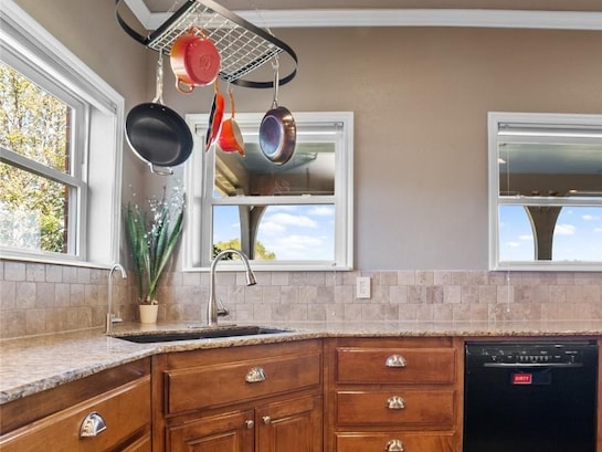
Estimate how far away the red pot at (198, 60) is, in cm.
164.5
